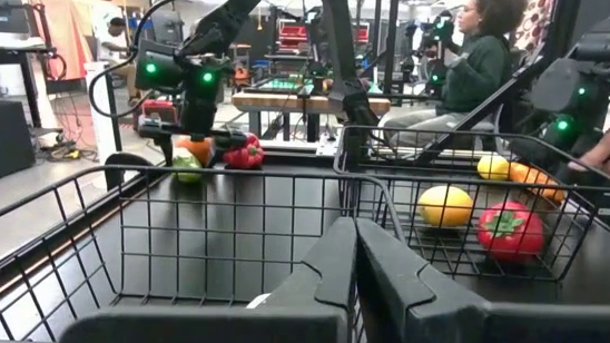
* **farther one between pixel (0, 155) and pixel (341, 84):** pixel (0, 155)
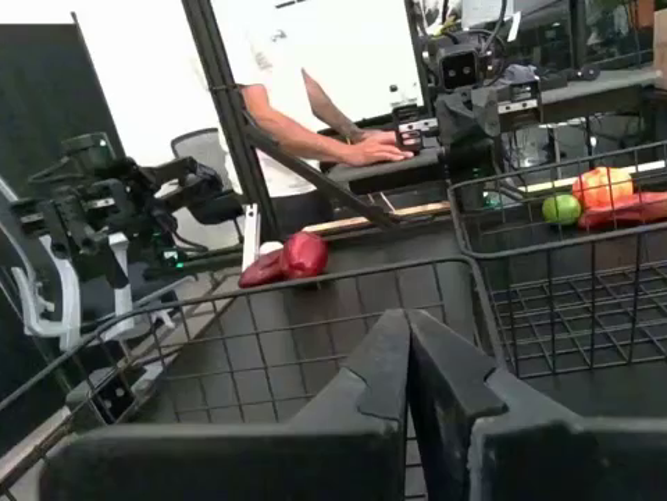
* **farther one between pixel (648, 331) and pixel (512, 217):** pixel (512, 217)
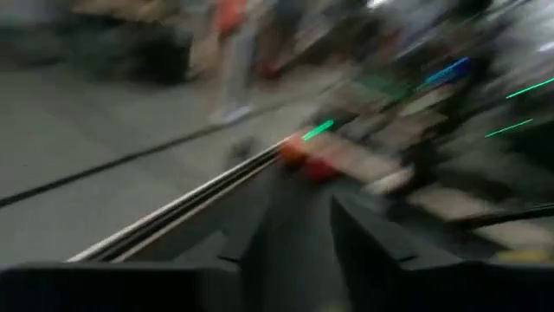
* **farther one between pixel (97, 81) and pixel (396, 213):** pixel (97, 81)
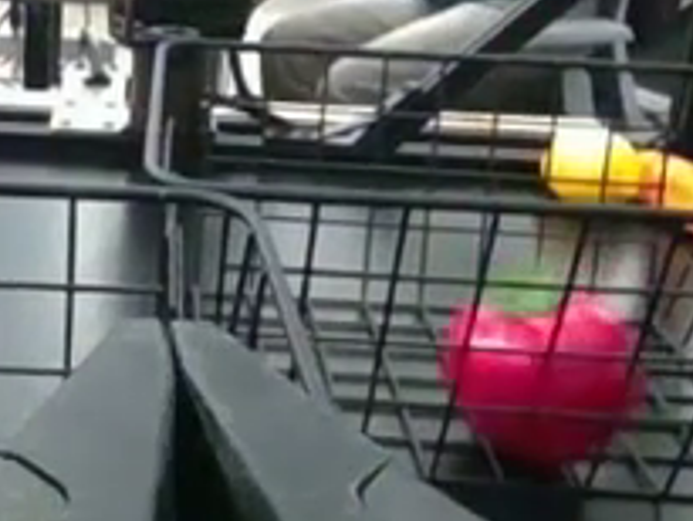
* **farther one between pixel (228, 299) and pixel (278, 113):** pixel (278, 113)
